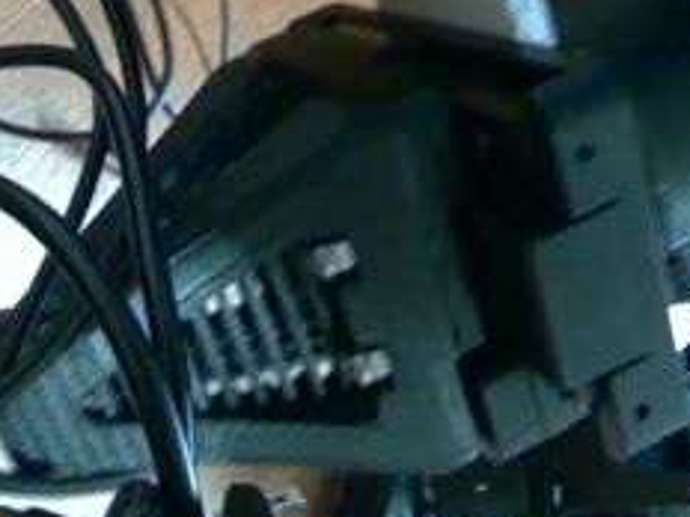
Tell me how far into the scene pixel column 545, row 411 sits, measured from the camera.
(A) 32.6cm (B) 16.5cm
B
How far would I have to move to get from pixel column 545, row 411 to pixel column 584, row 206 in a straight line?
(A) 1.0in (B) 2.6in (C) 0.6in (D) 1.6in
D
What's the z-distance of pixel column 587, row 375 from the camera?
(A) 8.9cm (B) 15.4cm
B
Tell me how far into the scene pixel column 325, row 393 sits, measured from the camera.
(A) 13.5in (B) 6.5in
B
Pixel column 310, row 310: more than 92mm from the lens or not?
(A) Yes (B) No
A
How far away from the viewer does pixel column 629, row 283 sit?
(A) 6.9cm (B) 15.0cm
B
